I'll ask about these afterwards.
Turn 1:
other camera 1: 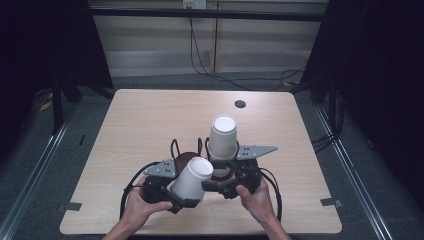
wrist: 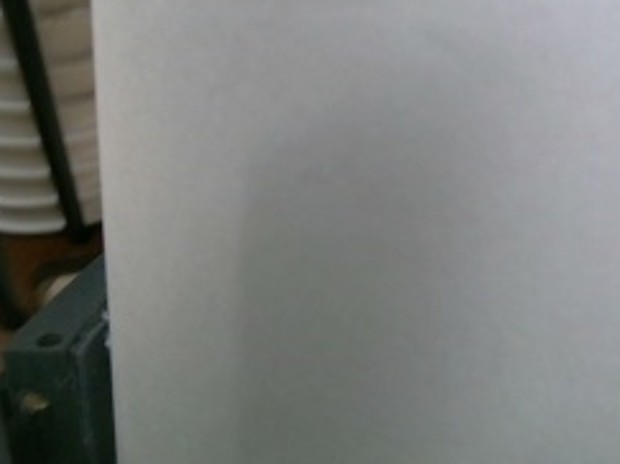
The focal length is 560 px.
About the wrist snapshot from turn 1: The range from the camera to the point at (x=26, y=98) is 15.4cm.
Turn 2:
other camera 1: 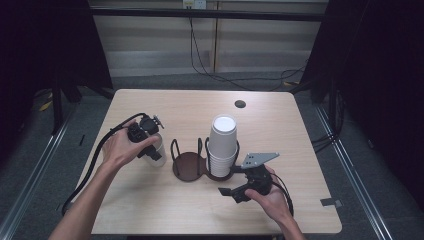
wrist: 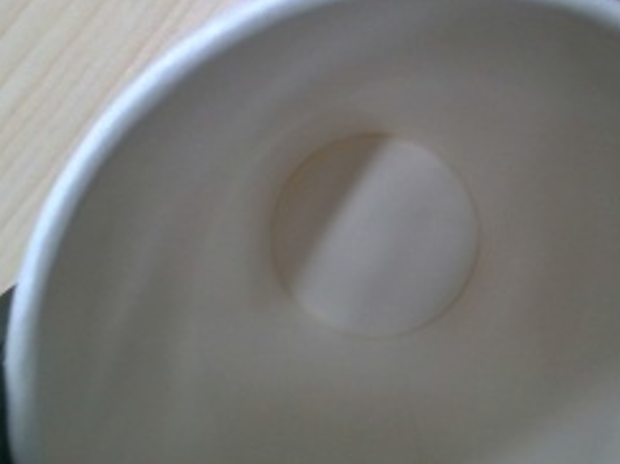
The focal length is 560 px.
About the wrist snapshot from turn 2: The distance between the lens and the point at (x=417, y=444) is 10.4cm.
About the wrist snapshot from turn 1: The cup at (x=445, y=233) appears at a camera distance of 4.6cm.
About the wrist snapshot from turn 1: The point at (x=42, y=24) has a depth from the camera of 13.9cm.
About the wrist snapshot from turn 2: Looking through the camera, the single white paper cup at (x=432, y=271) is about 16.0cm away.
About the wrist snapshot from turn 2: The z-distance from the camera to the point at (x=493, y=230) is 14.1cm.
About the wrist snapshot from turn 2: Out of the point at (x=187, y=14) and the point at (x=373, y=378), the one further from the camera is the point at (x=187, y=14).
